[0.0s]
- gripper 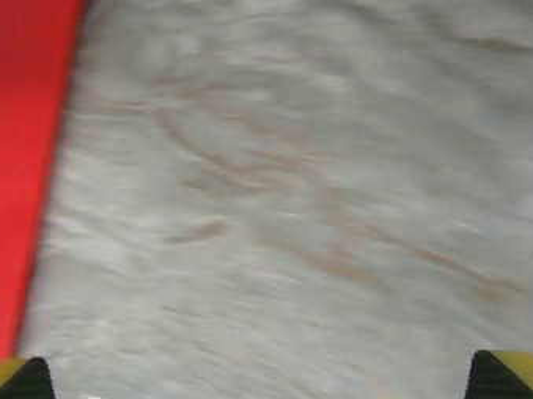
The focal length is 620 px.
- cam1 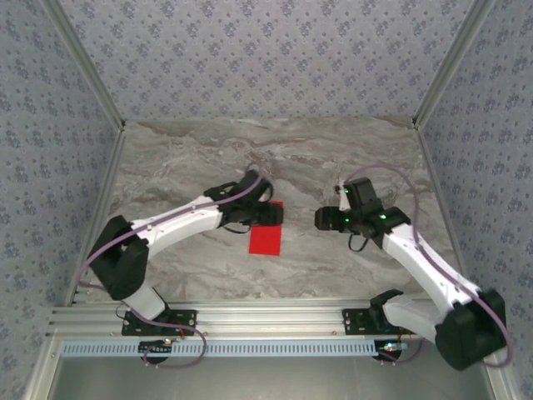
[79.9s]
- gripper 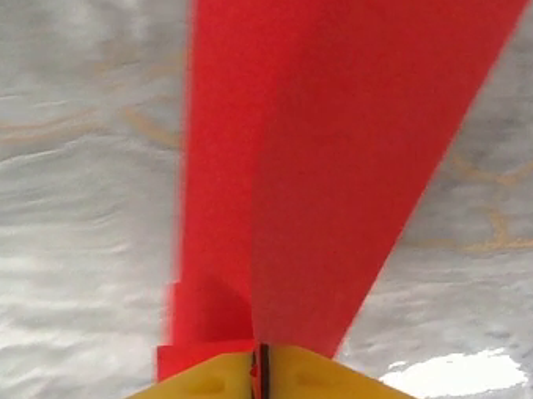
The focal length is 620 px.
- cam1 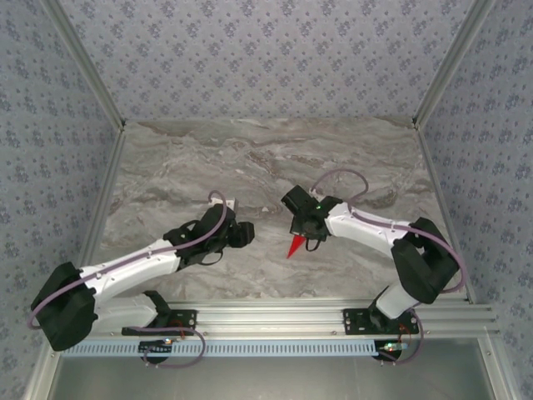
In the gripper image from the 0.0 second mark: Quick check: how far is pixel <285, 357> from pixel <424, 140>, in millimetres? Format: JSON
{"answer_mm": 89}
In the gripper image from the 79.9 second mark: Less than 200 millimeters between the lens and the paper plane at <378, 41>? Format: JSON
{"answer": true}
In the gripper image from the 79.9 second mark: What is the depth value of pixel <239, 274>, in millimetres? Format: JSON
{"answer_mm": 147}
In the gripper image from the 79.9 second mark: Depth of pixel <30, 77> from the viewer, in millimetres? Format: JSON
{"answer_mm": 141}
